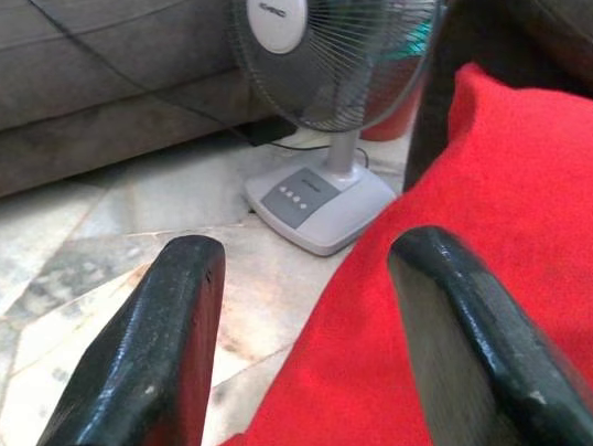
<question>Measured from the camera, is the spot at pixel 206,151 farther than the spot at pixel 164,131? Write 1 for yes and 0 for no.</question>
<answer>1</answer>
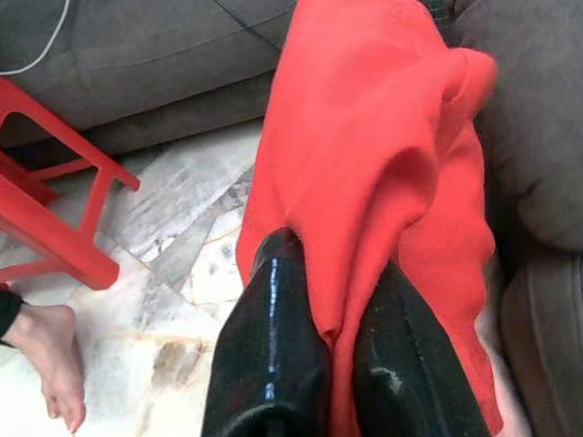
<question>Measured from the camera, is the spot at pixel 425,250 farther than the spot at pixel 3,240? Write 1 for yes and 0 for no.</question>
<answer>0</answer>
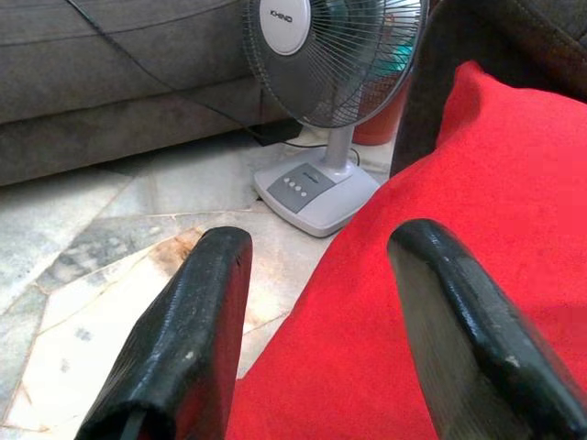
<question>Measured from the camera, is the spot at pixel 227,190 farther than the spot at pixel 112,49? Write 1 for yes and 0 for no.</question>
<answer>1</answer>
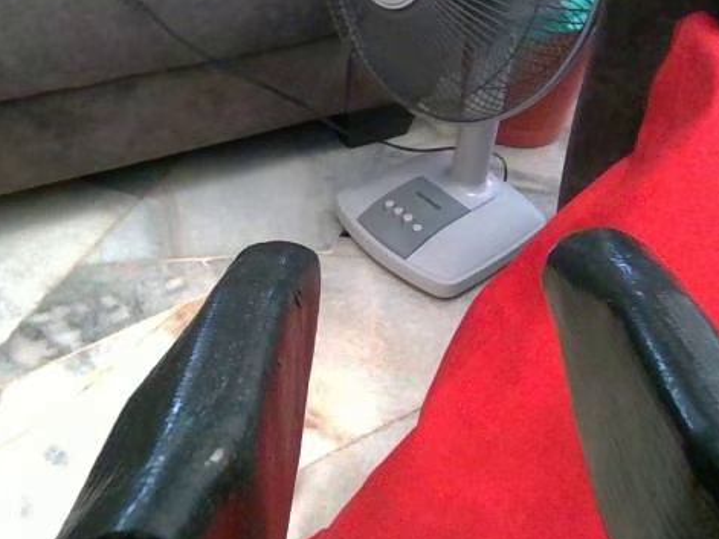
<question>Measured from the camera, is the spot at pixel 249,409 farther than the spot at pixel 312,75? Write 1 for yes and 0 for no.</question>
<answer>0</answer>
